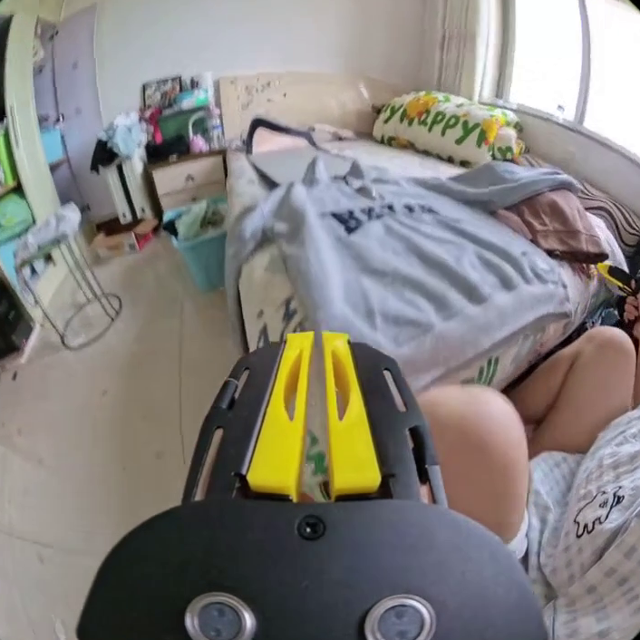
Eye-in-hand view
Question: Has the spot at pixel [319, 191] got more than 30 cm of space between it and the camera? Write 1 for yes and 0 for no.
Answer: 1

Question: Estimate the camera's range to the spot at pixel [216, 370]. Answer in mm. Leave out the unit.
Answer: 836

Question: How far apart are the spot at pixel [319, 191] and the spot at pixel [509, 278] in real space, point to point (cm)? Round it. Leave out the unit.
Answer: 51

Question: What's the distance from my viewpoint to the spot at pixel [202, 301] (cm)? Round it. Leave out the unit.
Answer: 109

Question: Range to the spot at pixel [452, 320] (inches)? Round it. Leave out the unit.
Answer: 12

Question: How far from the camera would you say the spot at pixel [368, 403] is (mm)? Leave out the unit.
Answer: 83

